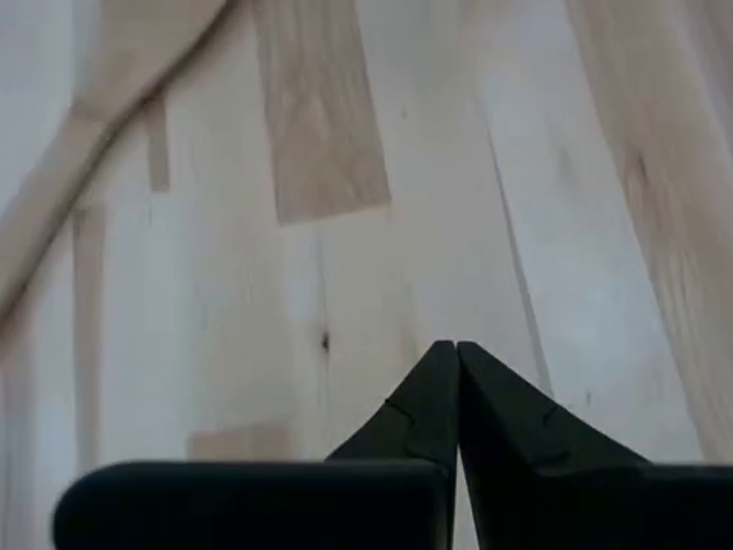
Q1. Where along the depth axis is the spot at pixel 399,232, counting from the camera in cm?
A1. around 19.2cm

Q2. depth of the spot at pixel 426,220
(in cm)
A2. around 19.2cm

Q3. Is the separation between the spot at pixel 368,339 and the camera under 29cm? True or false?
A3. true

